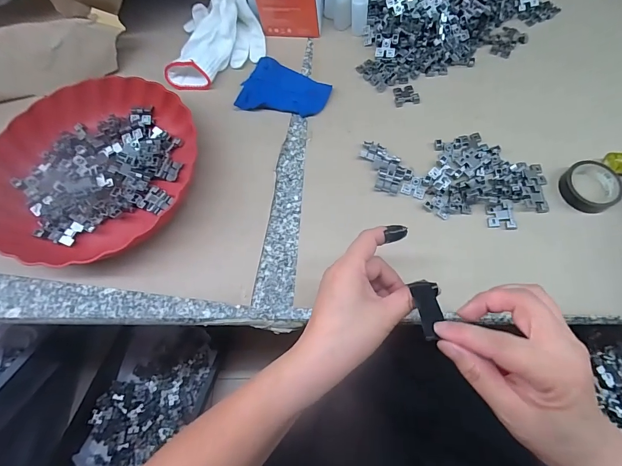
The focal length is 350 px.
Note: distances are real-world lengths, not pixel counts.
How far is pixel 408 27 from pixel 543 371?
46.1 cm

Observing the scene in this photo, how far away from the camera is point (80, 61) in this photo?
0.506 metres

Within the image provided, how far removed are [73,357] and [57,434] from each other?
22.0 centimetres

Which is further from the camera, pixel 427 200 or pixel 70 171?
pixel 70 171

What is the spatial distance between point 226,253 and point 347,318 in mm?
195

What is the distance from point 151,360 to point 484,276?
1055mm

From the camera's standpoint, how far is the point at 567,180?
0.377 m

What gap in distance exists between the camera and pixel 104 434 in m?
1.076

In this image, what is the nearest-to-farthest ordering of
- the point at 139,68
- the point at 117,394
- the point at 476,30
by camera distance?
1. the point at 476,30
2. the point at 139,68
3. the point at 117,394

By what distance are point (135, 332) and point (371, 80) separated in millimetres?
1037

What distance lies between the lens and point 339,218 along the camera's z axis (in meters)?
0.407

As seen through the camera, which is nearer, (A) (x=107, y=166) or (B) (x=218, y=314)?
(B) (x=218, y=314)

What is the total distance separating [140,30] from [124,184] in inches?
10.48

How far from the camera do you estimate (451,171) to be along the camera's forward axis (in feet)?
1.322

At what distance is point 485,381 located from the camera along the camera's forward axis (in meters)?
0.219

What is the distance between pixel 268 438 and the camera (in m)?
0.256

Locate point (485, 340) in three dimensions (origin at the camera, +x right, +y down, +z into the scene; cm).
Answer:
(11.0, 6.7, 21.4)

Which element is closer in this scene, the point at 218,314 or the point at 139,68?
the point at 218,314

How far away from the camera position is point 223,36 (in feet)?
1.609

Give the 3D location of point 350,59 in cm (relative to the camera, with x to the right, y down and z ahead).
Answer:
(5.9, -25.5, 48.9)

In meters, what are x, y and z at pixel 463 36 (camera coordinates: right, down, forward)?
(0.222, -0.286, 0.471)

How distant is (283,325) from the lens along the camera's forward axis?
0.377 m

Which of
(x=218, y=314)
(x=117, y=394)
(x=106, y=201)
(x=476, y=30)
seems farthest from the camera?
(x=117, y=394)
